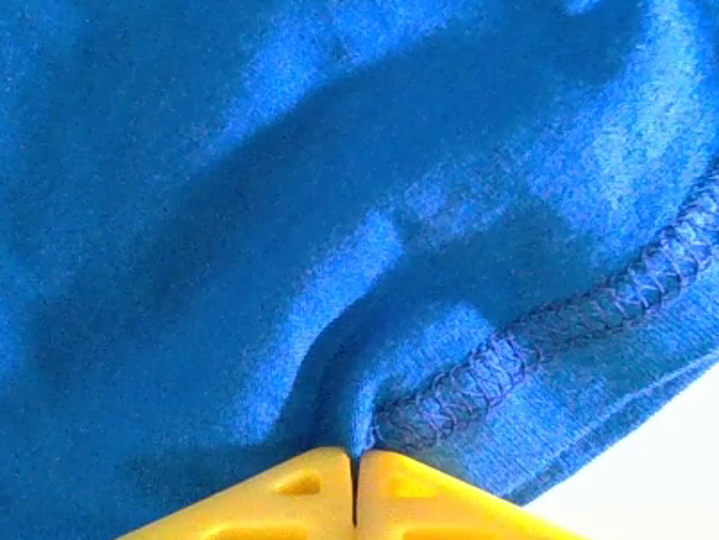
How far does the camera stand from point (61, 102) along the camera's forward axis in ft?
0.340

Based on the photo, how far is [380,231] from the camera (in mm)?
98

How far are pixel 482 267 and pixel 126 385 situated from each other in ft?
0.173

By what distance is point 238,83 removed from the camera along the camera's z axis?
99 millimetres

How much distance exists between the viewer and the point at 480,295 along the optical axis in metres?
0.099

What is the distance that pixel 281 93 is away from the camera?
100mm

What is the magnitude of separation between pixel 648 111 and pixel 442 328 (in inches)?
1.63

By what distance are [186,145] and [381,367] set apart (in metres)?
0.042

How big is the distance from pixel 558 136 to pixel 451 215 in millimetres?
18

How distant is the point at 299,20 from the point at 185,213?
0.032 metres

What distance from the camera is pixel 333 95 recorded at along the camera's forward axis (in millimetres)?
102

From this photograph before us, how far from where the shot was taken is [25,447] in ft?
0.332

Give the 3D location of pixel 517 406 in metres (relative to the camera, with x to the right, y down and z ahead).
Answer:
(0.022, 0.019, 0.098)

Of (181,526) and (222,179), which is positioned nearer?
(181,526)

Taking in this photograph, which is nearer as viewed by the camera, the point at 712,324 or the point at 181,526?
the point at 181,526

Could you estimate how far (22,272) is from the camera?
10.3cm

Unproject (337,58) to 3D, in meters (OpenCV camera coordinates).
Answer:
(-0.003, -0.031, 0.101)

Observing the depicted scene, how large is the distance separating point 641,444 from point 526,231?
36 millimetres

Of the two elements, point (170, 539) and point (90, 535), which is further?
point (90, 535)

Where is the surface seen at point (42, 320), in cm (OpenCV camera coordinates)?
(-4.7, 0.7, 10.3)

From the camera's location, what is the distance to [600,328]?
9.7cm
